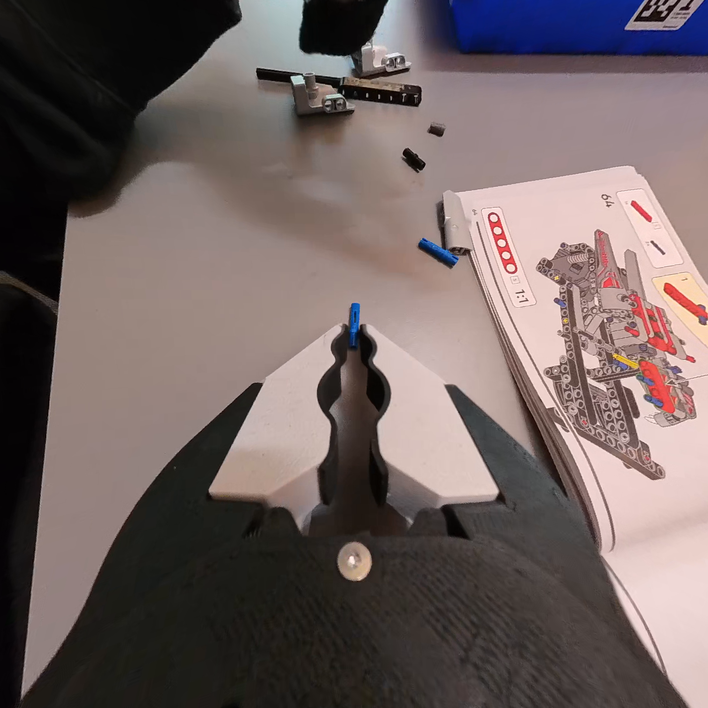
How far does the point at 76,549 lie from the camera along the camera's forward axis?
12.4 cm

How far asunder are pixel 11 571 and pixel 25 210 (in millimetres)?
176

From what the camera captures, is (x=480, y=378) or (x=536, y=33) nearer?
(x=480, y=378)

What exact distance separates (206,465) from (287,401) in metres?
0.026

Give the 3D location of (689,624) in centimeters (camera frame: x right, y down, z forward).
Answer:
(13.1, 10.6, 11.6)

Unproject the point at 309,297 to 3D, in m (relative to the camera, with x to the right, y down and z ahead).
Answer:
(-0.024, -0.030, 0.160)

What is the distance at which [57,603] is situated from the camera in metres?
0.119

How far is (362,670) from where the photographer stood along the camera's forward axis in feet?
0.128

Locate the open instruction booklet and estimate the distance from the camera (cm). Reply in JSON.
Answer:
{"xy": [597, 344], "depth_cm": 15.2}

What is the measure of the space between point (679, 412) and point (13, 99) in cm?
32.1

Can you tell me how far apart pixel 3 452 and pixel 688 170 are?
41.2 centimetres

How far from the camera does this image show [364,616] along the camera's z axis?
0.143ft

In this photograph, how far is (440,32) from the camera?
0.731 feet

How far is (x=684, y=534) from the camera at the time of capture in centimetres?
13.1

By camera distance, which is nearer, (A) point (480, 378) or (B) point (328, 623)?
(B) point (328, 623)

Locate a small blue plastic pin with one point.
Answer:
(354, 325)

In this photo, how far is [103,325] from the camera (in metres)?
0.151

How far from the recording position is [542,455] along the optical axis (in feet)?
0.466

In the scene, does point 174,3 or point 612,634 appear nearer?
point 612,634
